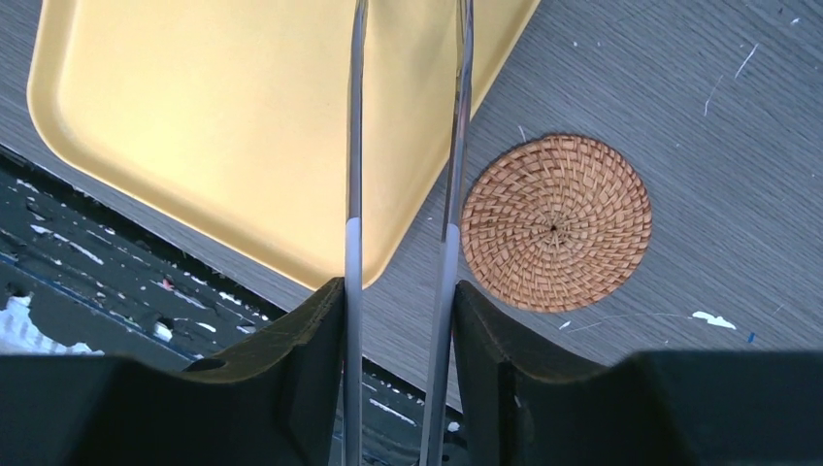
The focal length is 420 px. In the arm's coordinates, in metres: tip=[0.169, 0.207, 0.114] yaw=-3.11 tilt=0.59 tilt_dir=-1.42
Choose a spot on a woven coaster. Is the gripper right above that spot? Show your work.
Woven coaster: at (555, 225)
Spot straight below the gripper: (414, 222)
Error right in the picture ≈ 0.081 m
Error up in the picture ≈ -0.002 m
Picture right, in the arm's axes = (cos(yaw), sin(yaw)) = (cos(-3.11), sin(-3.11)) = (-1.000, -0.032)
Picture up, in the arm's axes = (-sin(yaw), cos(yaw)) = (0.032, -1.000)
Move = error right * picture right + error up * picture up = 0.081 * (-1.000, -0.032) + (-0.002) * (0.032, -1.000) = (-0.081, -0.001) m
Target = tip + move = (0.169, 0.207) + (-0.081, -0.001) = (0.088, 0.206) m
Length of the move = sqrt((-0.081)^2 + (-0.001)^2) = 0.081 m
Lined up (within 0.02 m)? 0.081 >= 0.02, so no
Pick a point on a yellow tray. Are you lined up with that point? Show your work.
Yellow tray: at (189, 89)
Spot straight below the gripper: (414, 222)
Error right in the picture ≈ -0.126 m
Error up in the picture ≈ 0.073 m
Picture right, in the arm's axes = (cos(yaw), sin(yaw)) = (cos(-3.11), sin(-3.11)) = (-1.000, -0.032)
Picture up, in the arm's axes = (-sin(yaw), cos(yaw)) = (0.032, -1.000)
Move = error right * picture right + error up * picture up = -0.126 * (-1.000, -0.032) + 0.073 * (0.032, -1.000) = (0.128, -0.069) m
Target = tip + move = (0.169, 0.207) + (0.128, -0.069) = (0.297, 0.138) m
Length of the move = sqrt(0.128^2 + (-0.069)^2) = 0.145 m
Lined up (within 0.02 m)? 0.145 >= 0.02, so no
